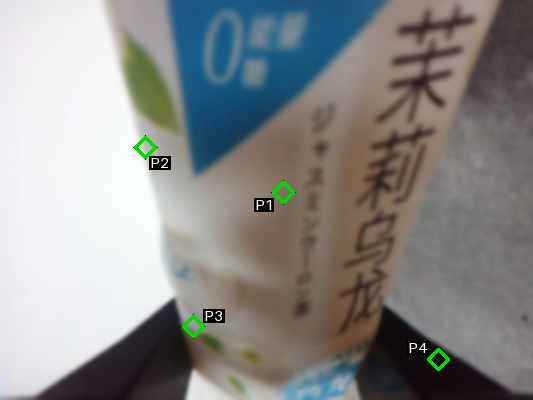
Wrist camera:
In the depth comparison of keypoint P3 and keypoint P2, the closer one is keypoint P2.
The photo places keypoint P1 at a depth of 2 inches.
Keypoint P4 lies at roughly 3 inches from the camera.
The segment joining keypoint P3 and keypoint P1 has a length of 2 inches.
